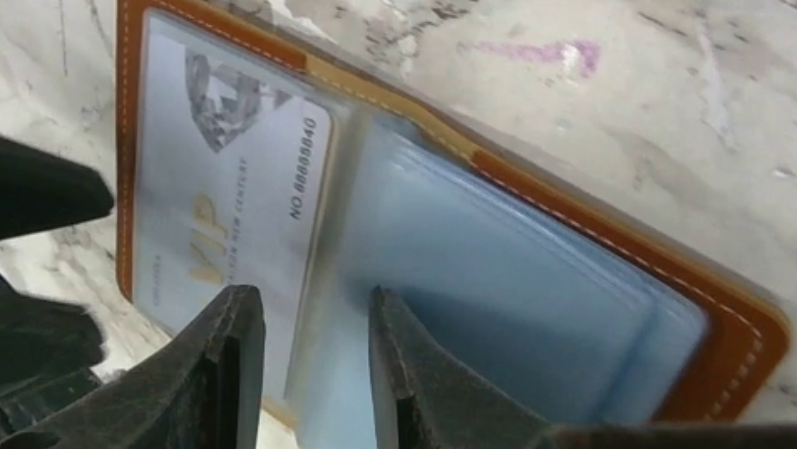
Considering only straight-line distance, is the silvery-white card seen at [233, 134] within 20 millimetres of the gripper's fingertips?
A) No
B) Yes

A)

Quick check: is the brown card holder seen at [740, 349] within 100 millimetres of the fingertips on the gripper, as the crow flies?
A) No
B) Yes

B)

